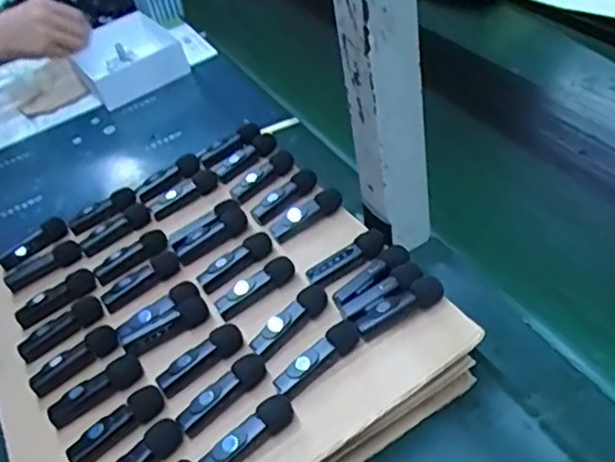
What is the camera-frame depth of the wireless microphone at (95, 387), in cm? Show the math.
Edge pixels: (49, 418), (140, 362)
Real span parallel to the image plane: about 7.3 cm
Span in pixels = sqrt((140 - 49)^2 + (418 - 362)^2) = 107 px
Focal length: about 610 px
Depth = focal length * real span / span in pixels = 610 * 7.3 / 107 = 41.6 cm
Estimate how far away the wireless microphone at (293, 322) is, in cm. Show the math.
Edge pixels: (254, 351), (324, 290)
Real span parallel to the image plane: about 6.5 cm
Span in pixels = sqrt((324 - 254)^2 + (351 - 290)^2) = 93 px
Depth = focal length * real span / span in pixels = 610 * 6.5 / 93 = 42.6 cm
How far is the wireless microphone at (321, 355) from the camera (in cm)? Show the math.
Edge pixels: (278, 392), (356, 326)
Real span parallel to the image plane: about 6.7 cm
Span in pixels = sqrt((356 - 278)^2 + (392 - 326)^2) = 102 px
Depth = focal length * real span / span in pixels = 610 * 6.7 / 102 = 40.1 cm
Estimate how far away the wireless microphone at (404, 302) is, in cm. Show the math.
Edge pixels: (356, 328), (441, 284)
Real span parallel to the image plane: about 6.6 cm
Span in pixels = sqrt((441 - 356)^2 + (328 - 284)^2) = 96 px
Depth = focal length * real span / span in pixels = 610 * 6.6 / 96 = 41.9 cm
